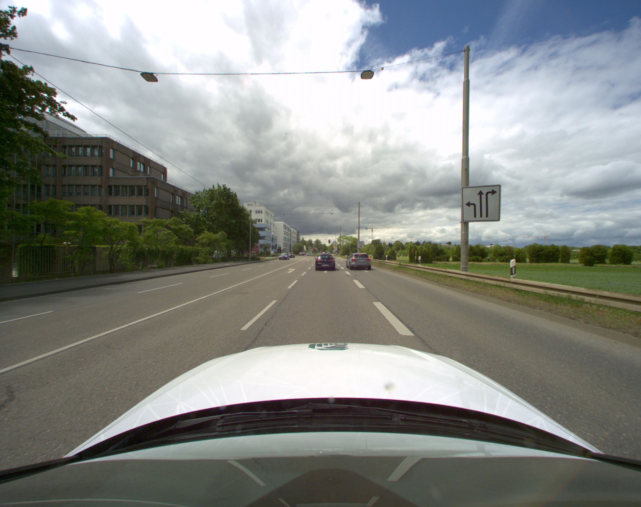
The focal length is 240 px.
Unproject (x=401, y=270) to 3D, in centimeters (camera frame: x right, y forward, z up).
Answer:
(515, 1612, -121)

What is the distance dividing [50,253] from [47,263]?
76cm

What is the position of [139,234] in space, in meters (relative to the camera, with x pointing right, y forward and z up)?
(-14.69, 18.97, 1.37)

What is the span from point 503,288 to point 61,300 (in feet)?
48.1

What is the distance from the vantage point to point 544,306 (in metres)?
5.46

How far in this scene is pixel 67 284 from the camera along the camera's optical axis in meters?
11.2

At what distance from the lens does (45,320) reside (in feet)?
18.9

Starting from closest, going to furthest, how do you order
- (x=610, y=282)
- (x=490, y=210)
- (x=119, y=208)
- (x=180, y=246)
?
(x=490, y=210)
(x=610, y=282)
(x=180, y=246)
(x=119, y=208)

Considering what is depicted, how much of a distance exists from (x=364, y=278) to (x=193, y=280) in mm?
9790

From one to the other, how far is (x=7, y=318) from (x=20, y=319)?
41 cm

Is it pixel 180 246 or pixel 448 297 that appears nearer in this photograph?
pixel 448 297

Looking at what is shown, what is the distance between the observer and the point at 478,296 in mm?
7653

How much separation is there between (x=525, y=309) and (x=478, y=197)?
5822mm

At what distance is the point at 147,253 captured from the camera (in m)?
19.8

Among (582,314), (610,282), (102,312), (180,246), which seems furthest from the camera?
(180,246)

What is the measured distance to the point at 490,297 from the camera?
23.4ft

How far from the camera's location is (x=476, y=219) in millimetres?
10101

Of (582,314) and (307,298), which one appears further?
(307,298)

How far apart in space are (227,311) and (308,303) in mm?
2235

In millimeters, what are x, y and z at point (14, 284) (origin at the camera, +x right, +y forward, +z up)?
(-14029, 10842, -1438)

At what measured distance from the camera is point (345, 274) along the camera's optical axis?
16.6 meters

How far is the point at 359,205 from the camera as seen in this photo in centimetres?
4456

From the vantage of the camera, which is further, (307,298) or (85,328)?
(307,298)
